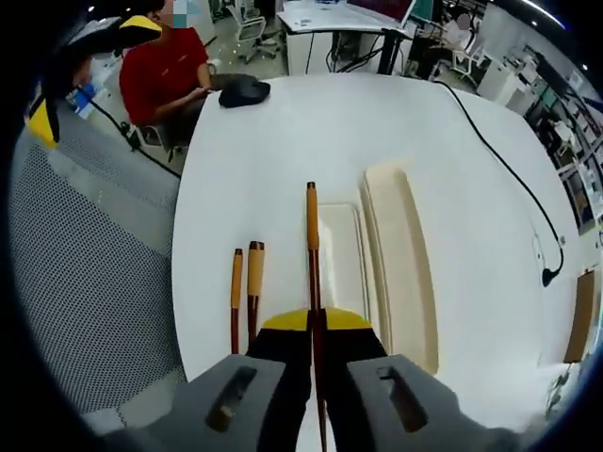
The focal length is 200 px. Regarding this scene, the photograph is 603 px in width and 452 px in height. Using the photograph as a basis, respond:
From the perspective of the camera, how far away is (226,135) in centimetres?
27.0

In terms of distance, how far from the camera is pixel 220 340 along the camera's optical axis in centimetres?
16.5

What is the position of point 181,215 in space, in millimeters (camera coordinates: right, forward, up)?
(-167, 219, 8)

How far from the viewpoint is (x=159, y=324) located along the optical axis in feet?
0.544

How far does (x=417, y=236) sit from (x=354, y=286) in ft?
0.276

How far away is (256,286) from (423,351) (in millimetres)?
186

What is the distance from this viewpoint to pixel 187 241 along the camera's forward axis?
205 mm

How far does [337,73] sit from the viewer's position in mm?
343

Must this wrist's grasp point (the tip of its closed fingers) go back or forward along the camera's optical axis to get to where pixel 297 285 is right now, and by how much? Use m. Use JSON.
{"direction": "forward", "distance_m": 0.061}

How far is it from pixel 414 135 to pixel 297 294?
0.290 m

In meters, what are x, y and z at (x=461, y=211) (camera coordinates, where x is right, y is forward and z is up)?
(0.209, 0.218, 0.014)

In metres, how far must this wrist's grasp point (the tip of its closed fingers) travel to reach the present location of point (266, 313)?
0.082

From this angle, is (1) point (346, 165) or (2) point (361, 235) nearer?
(2) point (361, 235)

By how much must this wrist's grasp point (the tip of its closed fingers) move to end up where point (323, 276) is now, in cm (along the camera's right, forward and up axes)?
(0.2, 6.3, 0.1)

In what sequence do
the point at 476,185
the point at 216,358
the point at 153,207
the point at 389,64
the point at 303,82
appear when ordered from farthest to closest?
the point at 389,64
the point at 303,82
the point at 476,185
the point at 153,207
the point at 216,358

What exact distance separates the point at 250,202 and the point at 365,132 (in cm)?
19.2

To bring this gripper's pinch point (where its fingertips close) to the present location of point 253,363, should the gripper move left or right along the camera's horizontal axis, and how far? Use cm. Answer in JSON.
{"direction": "left", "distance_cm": 3.3}

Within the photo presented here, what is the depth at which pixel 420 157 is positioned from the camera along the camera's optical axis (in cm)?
25.1

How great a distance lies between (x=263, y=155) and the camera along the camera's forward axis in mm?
250

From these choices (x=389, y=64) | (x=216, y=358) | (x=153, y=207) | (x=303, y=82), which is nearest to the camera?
(x=216, y=358)

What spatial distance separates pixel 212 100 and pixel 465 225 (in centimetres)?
49.4

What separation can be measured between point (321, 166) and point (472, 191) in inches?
9.38

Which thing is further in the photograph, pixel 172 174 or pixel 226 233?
pixel 172 174

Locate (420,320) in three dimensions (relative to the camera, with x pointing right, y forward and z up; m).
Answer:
(0.112, 0.162, -0.101)

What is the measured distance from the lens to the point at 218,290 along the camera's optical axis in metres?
0.186

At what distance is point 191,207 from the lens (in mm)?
222
